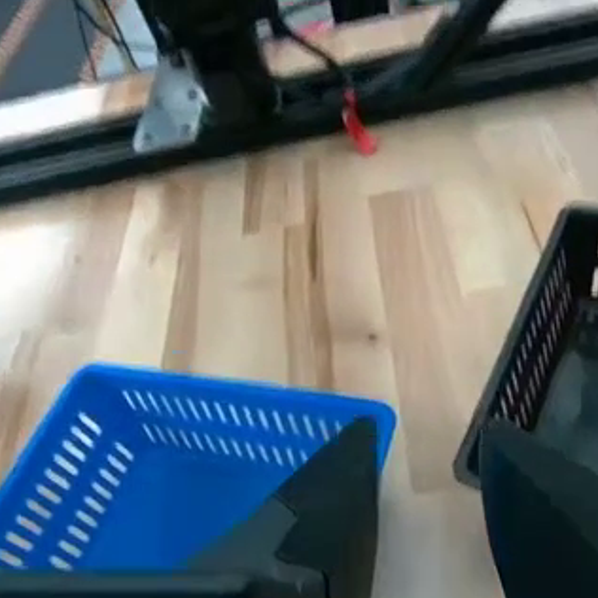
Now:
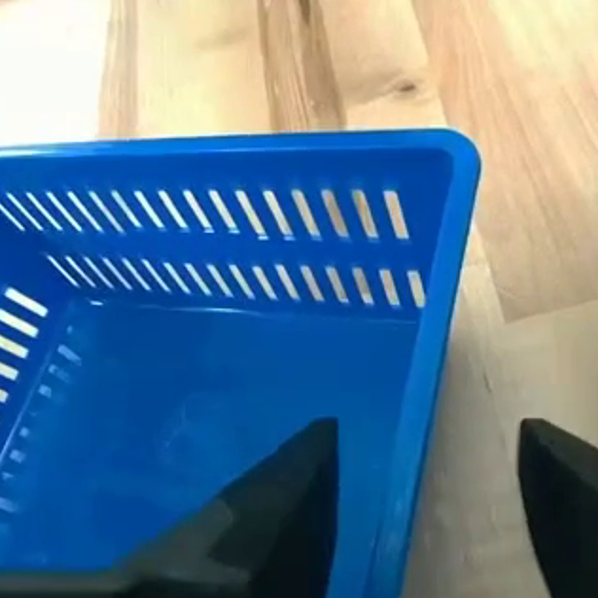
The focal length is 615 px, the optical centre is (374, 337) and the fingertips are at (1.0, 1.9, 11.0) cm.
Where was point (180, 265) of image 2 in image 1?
[215, 439]
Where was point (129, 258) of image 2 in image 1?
[186, 431]
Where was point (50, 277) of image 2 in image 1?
[140, 436]
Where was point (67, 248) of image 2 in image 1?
[156, 423]
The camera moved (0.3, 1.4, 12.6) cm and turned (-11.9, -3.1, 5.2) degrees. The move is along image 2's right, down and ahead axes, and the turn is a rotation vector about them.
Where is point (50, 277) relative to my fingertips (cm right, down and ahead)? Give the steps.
In image 1: (140, 436)
Lens distortion: small
Corrected for the turn = (140, 436) rotated by (11.9, 3.1, -5.2) degrees = (184, 326)
Shift in x = 184 - 50 = 134 px
Pixels from centre = 184 - 374 = -190 px
Depth = (focal length * move right - pixels from centre * move ahead) / shift = (615 * 0.3 - (-190) * 12.6) / 134 = (184.5 - (-2394)) / 134 = 2578.5 / 134 = 19.2 cm
Right of the camera = (x - centre x) * depth / focal length = (50 - 374) * 19.2 / 615 = -10.1 cm
Down from the camera = (y - centre y) * depth / focal length = (277 - 337) * 19.2 / 615 = -1.9 cm
Offset = (right, down, depth) - fingertips = (-10.1, -1.9, 19.2) - (1.0, 1.9, 11.0) = (-11.1, -3.8, 8.2) cm
Between the fingers? no
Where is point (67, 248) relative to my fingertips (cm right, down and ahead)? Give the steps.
In image 1: (156, 423)
Lens distortion: small
Corrected for the turn = (156, 423) rotated by (11.9, 3.1, -5.2) degrees = (198, 312)
Shift in x = 198 - 67 = 131 px
Pixels from centre = 198 - 374 = -176 px
Depth = (focal length * move right - pixels from centre * move ahead) / shift = (615 * 0.3 - (-176) * 12.6) / 131 = (184.5 - (-2217.6)) / 131 = 2402.1 / 131 = 18.3 cm
Right of the camera = (x - centre x) * depth / focal length = (67 - 374) * 18.3 / 615 = -9.1 cm
Down from the camera = (y - centre y) * depth / focal length = (248 - 337) * 18.3 / 615 = -2.6 cm
Offset = (right, down, depth) - fingertips = (-9.1, -2.6, 18.3) - (1.0, 1.9, 11.0) = (-10.1, -4.5, 7.3) cm
Between the fingers? no
